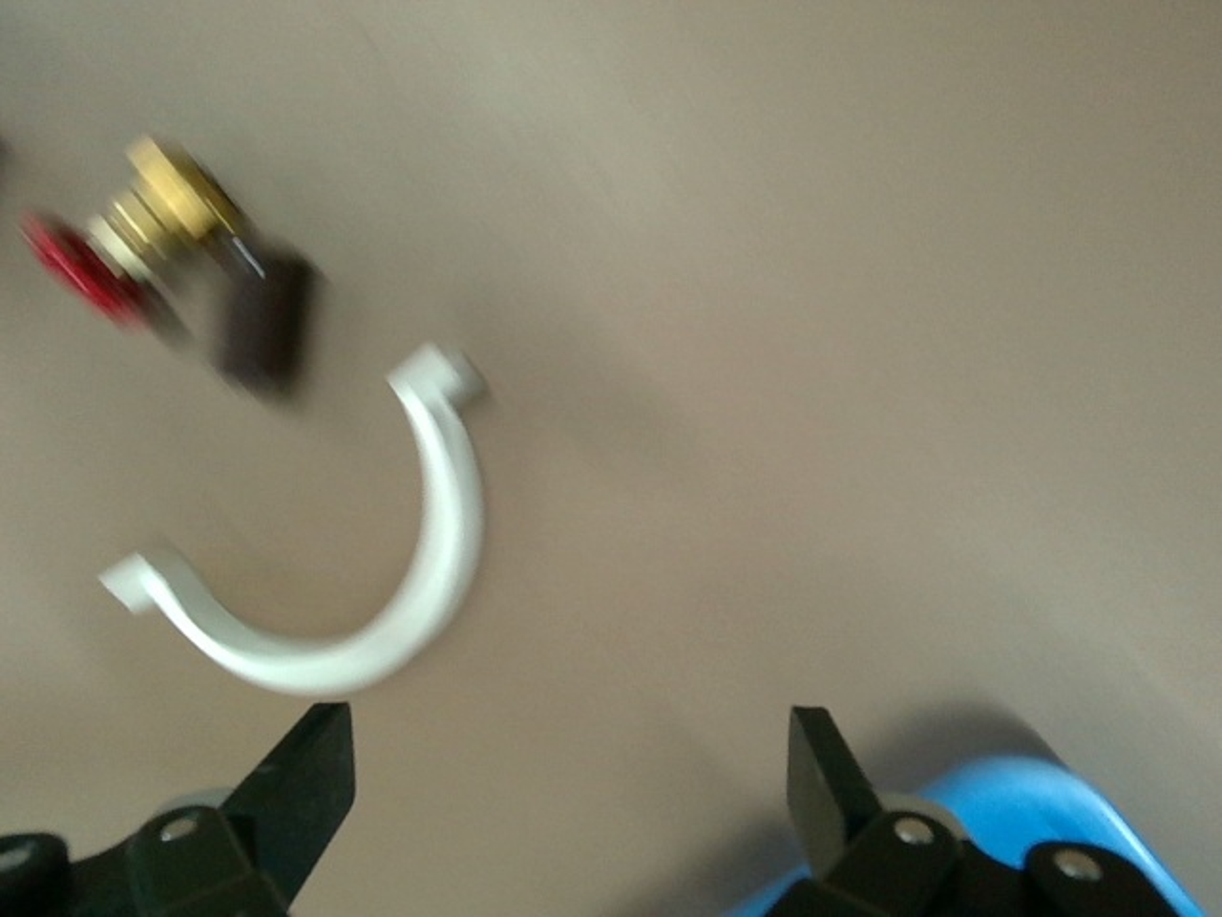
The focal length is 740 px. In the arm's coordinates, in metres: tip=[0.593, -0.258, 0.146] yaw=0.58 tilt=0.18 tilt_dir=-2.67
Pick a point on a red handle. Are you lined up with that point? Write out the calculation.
Red handle: at (58, 243)
Spot straight below the gripper: (656, 590)
Offset right in the image ≈ -0.246 m
Offset up in the image ≈ 0.149 m
Image right, in the arm's axes = (cos(yaw), sin(yaw)) = (cos(0.58), sin(0.58)) = (0.836, 0.548)
Image up, in the arm's axes = (-sin(yaw), cos(yaw)) = (-0.548, 0.836)
Move = offset right × image right + offset up × image up = -0.246 × (0.836, 0.548) + 0.149 × (-0.548, 0.836) = (-0.287, -0.010) m
Target = tip + move = (0.593, -0.258) + (-0.287, -0.010) = (0.306, -0.268) m
Distance to move = √((-0.287)² + (-0.010)²) = 0.287 m
Lined up (within 0.02 m)? 0.287 ≥ 0.02, so no
